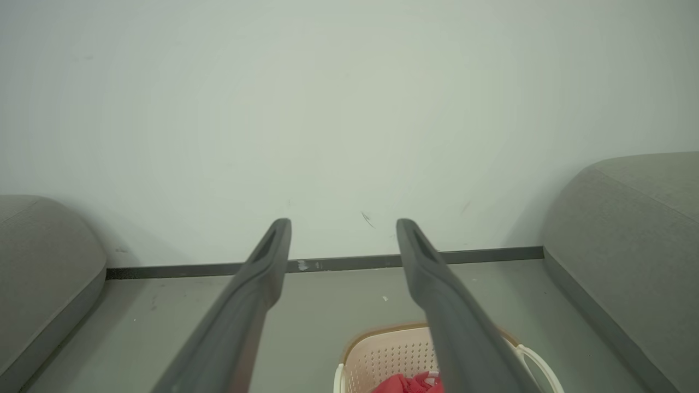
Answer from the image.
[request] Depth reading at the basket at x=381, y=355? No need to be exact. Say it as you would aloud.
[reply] Four hundred forty-seven millimetres
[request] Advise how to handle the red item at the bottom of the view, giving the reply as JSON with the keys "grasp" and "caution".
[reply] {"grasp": "pinch a raised fold between the two fingers and lift slowly", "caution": "avoid catching the rim or handles of the container"}
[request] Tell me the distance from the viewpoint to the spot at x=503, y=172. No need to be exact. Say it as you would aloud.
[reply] Six hundred thirty millimetres
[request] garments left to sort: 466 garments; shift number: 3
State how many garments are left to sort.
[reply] There are 466 garments left to sort.
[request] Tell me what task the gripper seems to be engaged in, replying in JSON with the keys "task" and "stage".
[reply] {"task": "handling laundry or cloth in a basket", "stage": "gripper open and empty, near the basket"}
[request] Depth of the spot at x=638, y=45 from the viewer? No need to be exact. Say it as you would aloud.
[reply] Four hundred eighty-one millimetres
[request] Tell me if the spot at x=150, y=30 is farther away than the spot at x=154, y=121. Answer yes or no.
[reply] No
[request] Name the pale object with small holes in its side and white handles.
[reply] It is a laundry-style basket.
